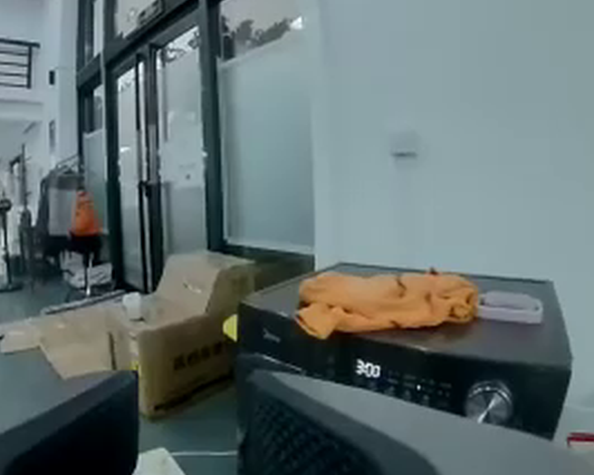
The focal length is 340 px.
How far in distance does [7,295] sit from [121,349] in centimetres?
254.4

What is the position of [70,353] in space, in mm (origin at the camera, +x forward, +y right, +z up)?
(1822, -1421, -808)

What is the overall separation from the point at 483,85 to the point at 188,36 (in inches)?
86.12

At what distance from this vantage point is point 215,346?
5.662 ft

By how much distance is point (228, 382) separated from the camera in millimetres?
1833

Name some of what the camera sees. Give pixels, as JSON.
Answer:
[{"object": "dial", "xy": [494, 400]}]

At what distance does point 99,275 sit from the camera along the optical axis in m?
3.00

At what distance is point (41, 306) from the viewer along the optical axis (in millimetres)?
2597

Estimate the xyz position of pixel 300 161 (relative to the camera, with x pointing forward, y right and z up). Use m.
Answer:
(1.913, 0.028, 0.426)

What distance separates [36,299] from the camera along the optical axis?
274.4cm

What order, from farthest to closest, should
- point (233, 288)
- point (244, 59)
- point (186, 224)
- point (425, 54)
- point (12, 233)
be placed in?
point (12, 233) → point (186, 224) → point (244, 59) → point (233, 288) → point (425, 54)

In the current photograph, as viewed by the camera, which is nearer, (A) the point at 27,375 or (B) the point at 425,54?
(B) the point at 425,54

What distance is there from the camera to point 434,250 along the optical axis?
4.103 ft

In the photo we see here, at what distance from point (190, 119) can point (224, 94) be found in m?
0.37

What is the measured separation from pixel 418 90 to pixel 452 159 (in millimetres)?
276

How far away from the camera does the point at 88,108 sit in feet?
11.27

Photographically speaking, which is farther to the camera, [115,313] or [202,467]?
[115,313]

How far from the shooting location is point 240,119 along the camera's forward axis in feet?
7.02
